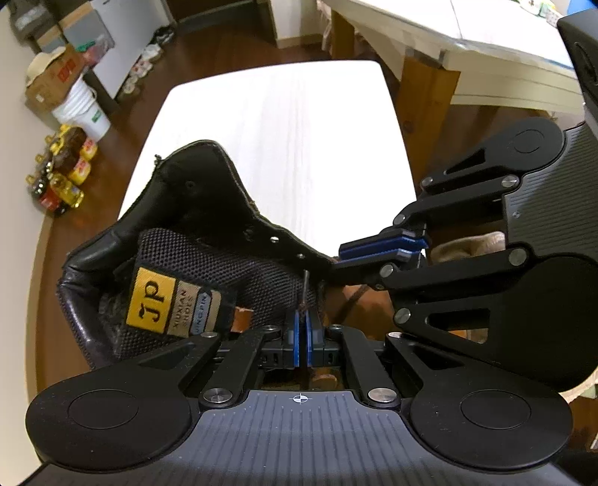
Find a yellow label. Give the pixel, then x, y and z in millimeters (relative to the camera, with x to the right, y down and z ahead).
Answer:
(149, 299), at (-66, 23, 108)

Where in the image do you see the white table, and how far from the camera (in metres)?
(283, 123), 0.352 metres

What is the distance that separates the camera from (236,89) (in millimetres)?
397

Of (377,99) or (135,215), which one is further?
(377,99)

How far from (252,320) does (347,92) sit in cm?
35.7

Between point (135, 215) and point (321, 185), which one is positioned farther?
point (321, 185)

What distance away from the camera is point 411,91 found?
44.1cm

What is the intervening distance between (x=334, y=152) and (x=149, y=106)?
1658 mm

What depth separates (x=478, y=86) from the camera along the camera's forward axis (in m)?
0.386

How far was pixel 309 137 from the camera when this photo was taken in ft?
1.105

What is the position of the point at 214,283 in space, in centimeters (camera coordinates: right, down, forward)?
(-4.1, 1.7, 12.9)

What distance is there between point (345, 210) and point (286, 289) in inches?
6.31

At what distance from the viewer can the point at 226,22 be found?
1854 mm

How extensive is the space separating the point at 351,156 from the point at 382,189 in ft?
0.186

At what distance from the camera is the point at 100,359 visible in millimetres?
108

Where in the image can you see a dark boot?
[194, 239]

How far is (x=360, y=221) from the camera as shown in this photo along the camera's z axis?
0.941 ft

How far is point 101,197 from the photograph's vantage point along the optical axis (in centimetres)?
116.0

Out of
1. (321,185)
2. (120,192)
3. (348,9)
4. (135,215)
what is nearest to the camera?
(135,215)

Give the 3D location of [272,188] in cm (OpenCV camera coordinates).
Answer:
(-3.2, -6.7, 31.4)
